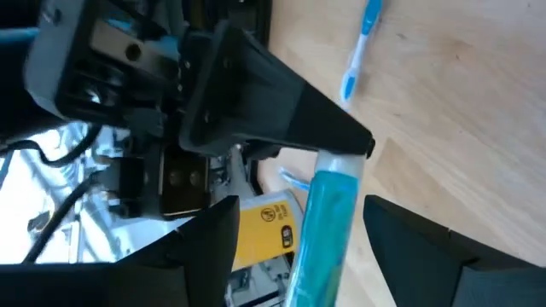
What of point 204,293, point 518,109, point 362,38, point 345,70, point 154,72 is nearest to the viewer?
point 204,293

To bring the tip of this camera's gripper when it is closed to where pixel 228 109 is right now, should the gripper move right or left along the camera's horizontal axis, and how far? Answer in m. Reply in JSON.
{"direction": "left", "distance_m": 0.032}

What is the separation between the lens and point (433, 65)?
0.195 metres

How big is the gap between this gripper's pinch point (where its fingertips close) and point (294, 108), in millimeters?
41

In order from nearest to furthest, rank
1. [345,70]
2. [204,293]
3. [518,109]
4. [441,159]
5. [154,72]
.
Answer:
1. [204,293]
2. [154,72]
3. [518,109]
4. [441,159]
5. [345,70]

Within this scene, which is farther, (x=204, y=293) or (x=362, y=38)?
(x=362, y=38)

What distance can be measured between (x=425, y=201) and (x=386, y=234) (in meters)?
0.163

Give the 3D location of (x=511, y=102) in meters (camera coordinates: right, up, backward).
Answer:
(0.136, 0.031, -0.157)

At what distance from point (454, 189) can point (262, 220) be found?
287mm

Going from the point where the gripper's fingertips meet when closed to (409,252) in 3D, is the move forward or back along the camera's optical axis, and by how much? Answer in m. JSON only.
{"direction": "back", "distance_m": 0.033}

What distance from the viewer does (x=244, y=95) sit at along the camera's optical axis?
13.1cm

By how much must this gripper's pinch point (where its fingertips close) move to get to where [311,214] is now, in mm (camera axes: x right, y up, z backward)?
(6, -6, -11)

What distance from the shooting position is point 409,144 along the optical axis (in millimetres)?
229

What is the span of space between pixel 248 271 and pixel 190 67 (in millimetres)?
3759

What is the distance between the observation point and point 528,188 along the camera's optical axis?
0.515 ft

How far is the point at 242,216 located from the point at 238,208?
338 mm

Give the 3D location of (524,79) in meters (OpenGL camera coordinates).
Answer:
(0.136, 0.042, -0.149)

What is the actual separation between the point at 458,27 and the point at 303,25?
0.204 metres

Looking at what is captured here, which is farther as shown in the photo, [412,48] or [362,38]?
[362,38]

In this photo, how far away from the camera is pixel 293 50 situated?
382 mm

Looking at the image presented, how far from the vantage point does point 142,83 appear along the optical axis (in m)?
0.123

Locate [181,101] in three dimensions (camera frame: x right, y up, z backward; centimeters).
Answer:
(-4.4, 2.5, -12.9)

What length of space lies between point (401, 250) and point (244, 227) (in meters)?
0.359

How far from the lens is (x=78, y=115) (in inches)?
4.15

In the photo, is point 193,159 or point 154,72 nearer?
point 154,72

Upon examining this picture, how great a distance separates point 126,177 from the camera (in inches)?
5.94

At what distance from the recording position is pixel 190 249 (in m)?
0.065
